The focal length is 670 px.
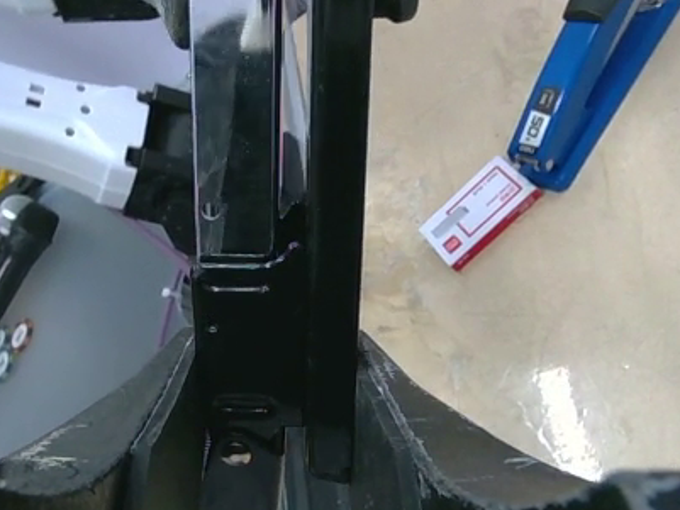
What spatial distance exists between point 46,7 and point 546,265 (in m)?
0.29

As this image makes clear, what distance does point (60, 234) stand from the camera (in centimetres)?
73.7

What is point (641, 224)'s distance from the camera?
366mm

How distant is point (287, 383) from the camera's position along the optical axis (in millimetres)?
124

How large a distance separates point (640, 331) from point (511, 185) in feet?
0.38

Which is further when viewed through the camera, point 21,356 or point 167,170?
point 21,356

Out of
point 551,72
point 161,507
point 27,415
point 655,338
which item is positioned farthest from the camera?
point 27,415

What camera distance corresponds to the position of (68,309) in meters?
0.66

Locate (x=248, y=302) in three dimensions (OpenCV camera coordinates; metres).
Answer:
(-0.017, 0.009, 0.119)

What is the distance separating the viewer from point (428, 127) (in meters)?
0.48

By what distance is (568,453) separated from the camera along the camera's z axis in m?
0.34

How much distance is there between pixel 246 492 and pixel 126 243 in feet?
1.81

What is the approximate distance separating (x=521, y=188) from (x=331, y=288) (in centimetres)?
31.3

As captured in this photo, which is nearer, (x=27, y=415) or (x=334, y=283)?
(x=334, y=283)

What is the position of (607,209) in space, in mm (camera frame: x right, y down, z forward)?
(147, -25, 380)

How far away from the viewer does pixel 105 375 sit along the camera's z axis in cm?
57.8

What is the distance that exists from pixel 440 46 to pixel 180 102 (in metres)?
0.21

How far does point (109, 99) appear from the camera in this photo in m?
0.39

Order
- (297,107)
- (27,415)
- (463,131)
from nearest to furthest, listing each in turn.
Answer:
(297,107) → (463,131) → (27,415)

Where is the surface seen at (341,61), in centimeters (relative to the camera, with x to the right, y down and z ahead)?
(0.0, -3.0, 10.5)

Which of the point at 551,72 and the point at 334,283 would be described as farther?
the point at 551,72

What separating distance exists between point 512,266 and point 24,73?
0.31 metres

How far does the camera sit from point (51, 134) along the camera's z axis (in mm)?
367
